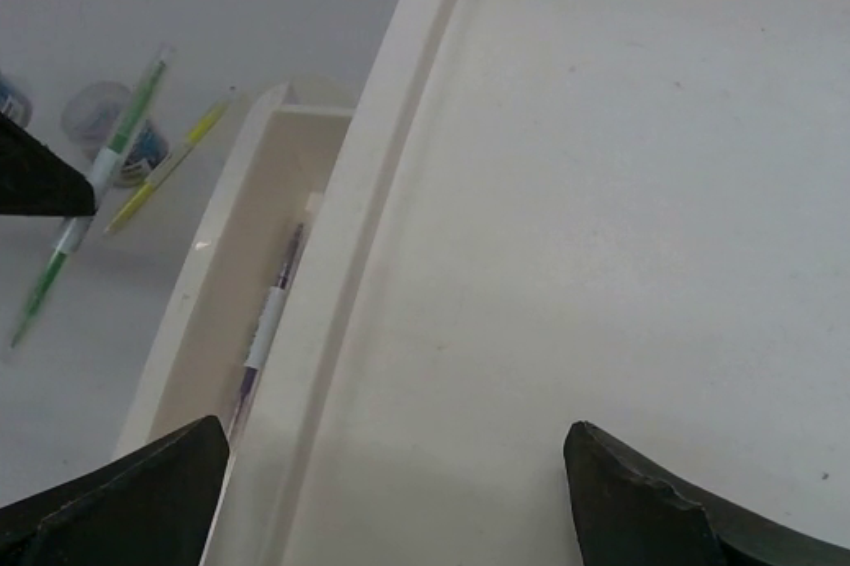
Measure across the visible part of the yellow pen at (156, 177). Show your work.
Actual span ~ 15.6 cm
Edges: (106, 234), (232, 93)
Span in the image = sqrt((232 - 106)**2 + (234 - 93)**2) = 189 px
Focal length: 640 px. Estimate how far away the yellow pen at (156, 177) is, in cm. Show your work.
Distance = focal length * actual span / span in the image = 640 * 15.6 / 189 = 52.8 cm
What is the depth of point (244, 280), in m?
0.330
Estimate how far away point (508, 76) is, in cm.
20.1
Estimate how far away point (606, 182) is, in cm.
18.3
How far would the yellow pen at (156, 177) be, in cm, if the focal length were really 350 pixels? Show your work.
Distance = focal length * actual span / span in the image = 350 * 15.6 / 189 = 28.9 cm
